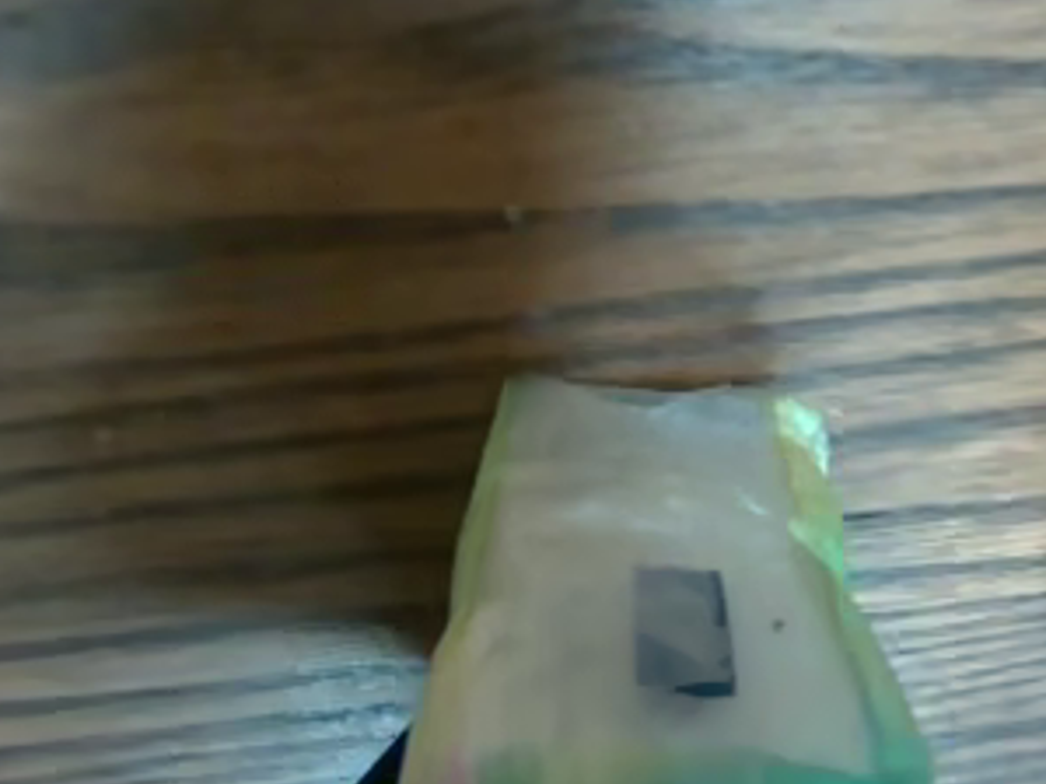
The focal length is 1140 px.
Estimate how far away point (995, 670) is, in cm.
11.5
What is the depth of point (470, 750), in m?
0.064
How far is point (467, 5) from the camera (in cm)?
8.8
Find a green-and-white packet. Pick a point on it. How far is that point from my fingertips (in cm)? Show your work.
Where the fingertips would meet: pixel (611, 765), depth ~ 9.5 cm
Green-and-white packet: pixel (673, 677), depth ~ 6.5 cm
Forward = object depth - fingertip depth = 6.5 - 9.5 = -3.0 cm
Right of the fingertips ~ 0.4 cm
Down from the fingertips ~ -1.6 cm
Straight-line distance = sqrt(forward**2 + right**2 + down**2) = sqrt((-3.0)**2 + 0.4**2 + (-1.6)**2) = 3.4 cm
